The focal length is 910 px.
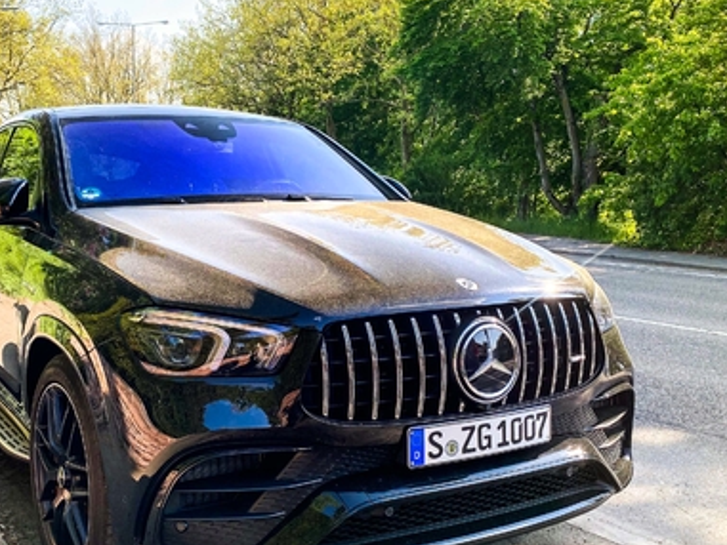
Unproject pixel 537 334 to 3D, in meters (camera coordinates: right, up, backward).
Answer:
(0.55, -0.20, -2.96)

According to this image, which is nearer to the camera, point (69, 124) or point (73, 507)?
point (73, 507)

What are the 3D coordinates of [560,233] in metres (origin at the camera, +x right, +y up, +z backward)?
(5.43, 1.08, -25.67)

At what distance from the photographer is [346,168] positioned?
469 centimetres

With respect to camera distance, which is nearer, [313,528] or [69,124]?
[313,528]

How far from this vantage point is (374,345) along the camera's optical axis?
105 inches

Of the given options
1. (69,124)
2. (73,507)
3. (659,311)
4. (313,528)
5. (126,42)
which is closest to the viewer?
(313,528)

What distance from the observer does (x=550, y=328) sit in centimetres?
301

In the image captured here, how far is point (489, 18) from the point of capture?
999 inches

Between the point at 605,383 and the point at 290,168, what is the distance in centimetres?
190

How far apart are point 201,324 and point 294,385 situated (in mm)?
331

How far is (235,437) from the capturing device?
257 cm

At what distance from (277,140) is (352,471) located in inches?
93.7

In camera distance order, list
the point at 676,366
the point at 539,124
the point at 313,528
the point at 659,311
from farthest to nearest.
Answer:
1. the point at 539,124
2. the point at 659,311
3. the point at 676,366
4. the point at 313,528

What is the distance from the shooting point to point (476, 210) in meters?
31.7

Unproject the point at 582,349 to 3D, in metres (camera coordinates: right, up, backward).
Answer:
(0.74, -0.26, -3.15)

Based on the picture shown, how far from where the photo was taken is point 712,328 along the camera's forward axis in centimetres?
947

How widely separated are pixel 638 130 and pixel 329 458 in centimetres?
1986

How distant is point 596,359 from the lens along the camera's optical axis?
320 centimetres

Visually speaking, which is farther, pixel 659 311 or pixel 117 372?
pixel 659 311

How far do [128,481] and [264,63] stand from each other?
37.6 m

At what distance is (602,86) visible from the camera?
25.6 m

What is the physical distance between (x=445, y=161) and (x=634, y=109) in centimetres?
1030
